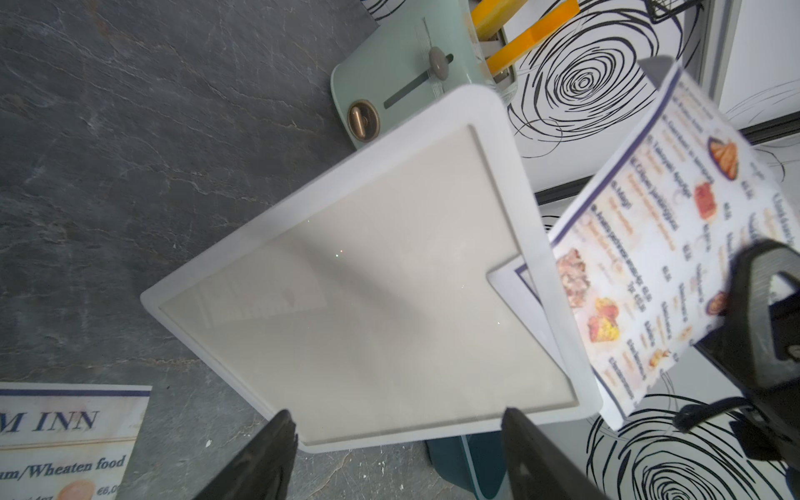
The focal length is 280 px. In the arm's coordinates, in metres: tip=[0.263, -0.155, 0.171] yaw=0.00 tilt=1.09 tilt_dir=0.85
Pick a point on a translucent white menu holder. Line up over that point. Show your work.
Translucent white menu holder: pixel (343, 311)
Going straight down, the gripper lands at: (226, 374)
Offset right in the image ≈ 0.011 m
Offset up in the image ≈ 0.034 m
Image right, in the arm's axes = (cos(yaw), sin(yaw)) = (cos(0.00), sin(0.00)) = (1.000, 0.000)
Image up, in the arm's axes = (-sin(yaw), cos(yaw)) = (0.000, 1.000)
Move = offset right · image right + offset up · image up = 0.011 · (1.000, 0.000) + 0.034 · (0.000, 1.000) = (0.011, 0.034) m
Goal = tip + move = (0.263, -0.155) + (0.011, 0.034) = (0.274, -0.121) m
Length of the move = √(0.011² + 0.034²) = 0.036 m
Lined up already (within 0.02 m)? 0.036 ≥ 0.02, so no
